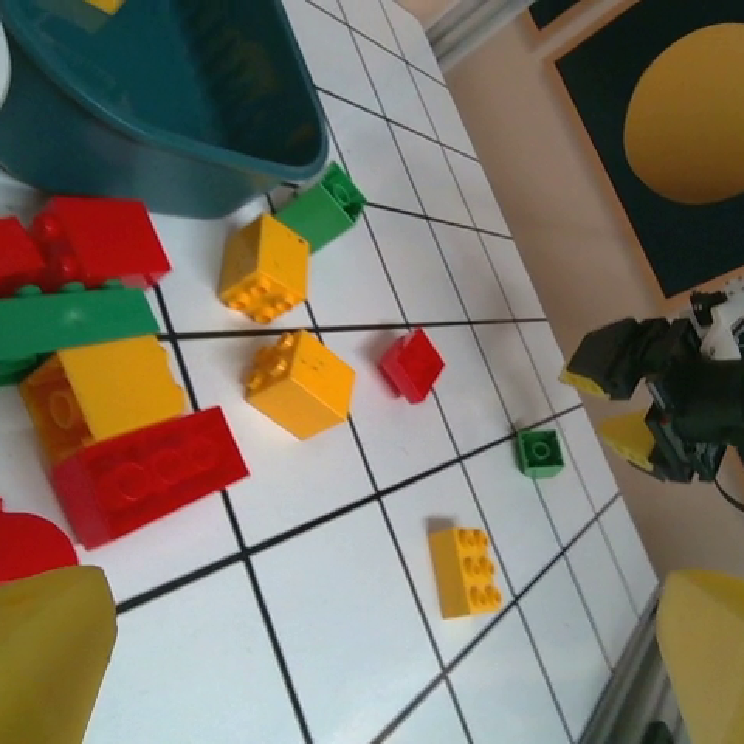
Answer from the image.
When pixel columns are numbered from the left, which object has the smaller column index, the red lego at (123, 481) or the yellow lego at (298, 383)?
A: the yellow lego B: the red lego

B

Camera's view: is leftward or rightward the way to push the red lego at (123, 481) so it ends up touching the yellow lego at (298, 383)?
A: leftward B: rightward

B

